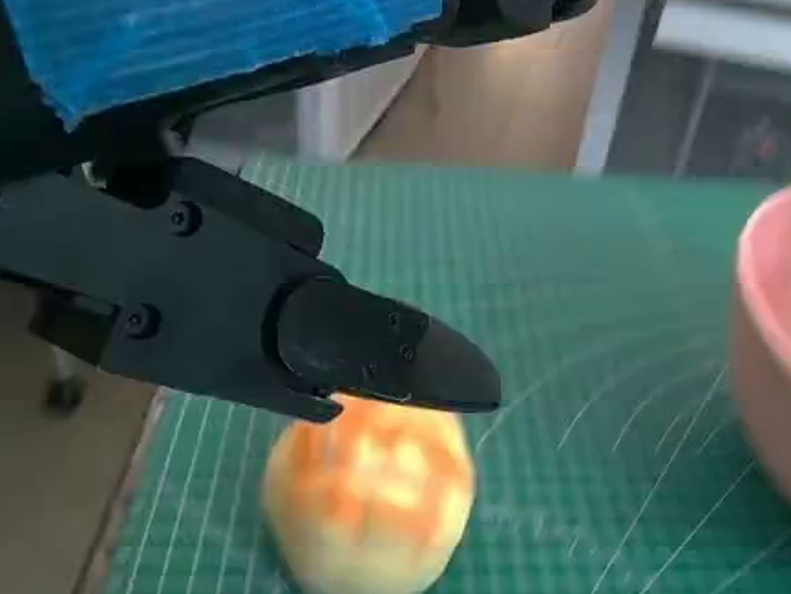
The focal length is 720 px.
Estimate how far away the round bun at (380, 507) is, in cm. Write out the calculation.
True size ≈ 7.0 cm
Endpoints: (261, 488), (464, 522)
Size in the image = √((464 - 261)² + (522 - 488)²) = 206 px
Distance = focal length × true size / size in the image = 720 × 7.0 / 206 = 24.5 cm
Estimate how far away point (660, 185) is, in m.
0.486
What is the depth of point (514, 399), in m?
0.319
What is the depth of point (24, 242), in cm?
6.9
